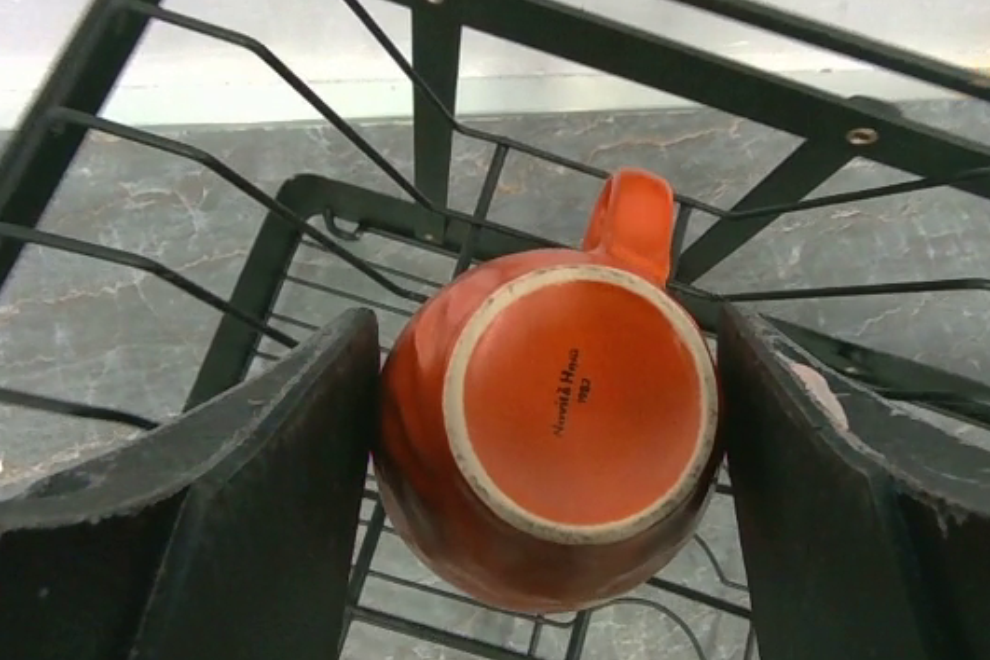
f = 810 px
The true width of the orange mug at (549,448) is 5.5 centimetres.
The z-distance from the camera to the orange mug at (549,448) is 11.4 centimetres.
